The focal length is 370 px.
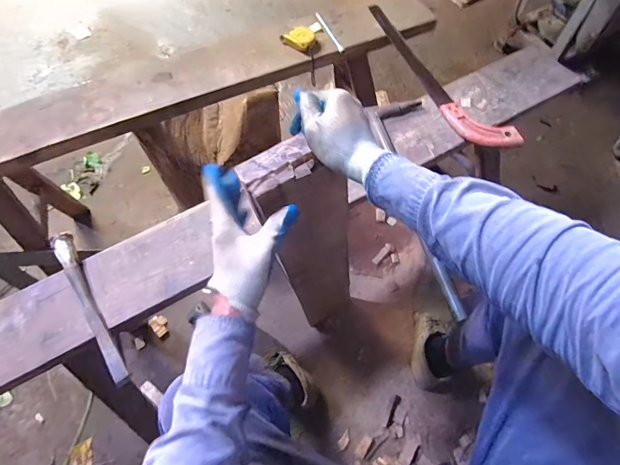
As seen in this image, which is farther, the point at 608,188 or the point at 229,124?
the point at 608,188

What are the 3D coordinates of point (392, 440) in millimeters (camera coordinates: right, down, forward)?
(192, 473, 876)

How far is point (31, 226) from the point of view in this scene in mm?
852

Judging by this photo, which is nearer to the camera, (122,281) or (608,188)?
(122,281)

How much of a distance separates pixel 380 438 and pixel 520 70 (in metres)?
0.86

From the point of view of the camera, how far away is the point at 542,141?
1.17 metres

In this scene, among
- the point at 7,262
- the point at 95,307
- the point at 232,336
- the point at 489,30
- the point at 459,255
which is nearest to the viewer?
the point at 459,255

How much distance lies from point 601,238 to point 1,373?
734 millimetres

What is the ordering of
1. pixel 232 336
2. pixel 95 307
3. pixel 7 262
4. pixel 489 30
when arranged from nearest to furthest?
1. pixel 232 336
2. pixel 95 307
3. pixel 7 262
4. pixel 489 30

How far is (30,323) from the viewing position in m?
0.58

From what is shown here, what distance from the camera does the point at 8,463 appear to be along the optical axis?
960 mm

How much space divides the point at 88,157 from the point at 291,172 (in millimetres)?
1190

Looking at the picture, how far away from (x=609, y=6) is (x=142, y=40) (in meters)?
1.74

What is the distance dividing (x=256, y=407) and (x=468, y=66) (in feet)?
4.31

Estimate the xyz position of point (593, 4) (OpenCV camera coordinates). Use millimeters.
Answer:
(830, -666, 965)

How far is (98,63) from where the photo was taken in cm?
154.1

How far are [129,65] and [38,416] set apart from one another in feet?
4.18

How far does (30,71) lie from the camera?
1.58 metres

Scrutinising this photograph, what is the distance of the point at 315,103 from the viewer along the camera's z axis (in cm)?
40.4

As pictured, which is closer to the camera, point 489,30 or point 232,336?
point 232,336

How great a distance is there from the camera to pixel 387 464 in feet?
2.82

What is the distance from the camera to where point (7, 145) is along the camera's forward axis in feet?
2.38

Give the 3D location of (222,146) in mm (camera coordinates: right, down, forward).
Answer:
(-218, -221, 922)
